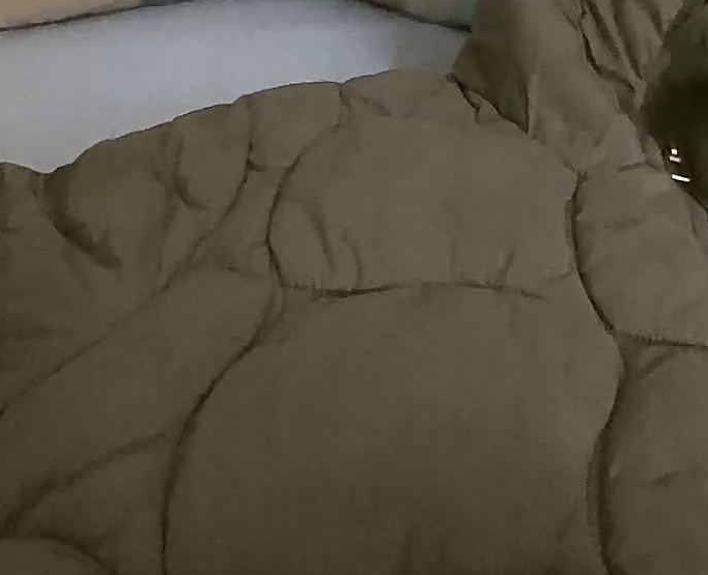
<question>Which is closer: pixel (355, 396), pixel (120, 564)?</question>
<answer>pixel (120, 564)</answer>
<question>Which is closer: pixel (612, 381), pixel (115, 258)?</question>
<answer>pixel (612, 381)</answer>
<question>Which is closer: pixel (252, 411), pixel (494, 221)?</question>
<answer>pixel (252, 411)</answer>
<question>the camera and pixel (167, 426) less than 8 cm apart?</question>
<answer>No</answer>
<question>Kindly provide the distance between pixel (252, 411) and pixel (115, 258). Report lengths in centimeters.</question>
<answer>8.2</answer>
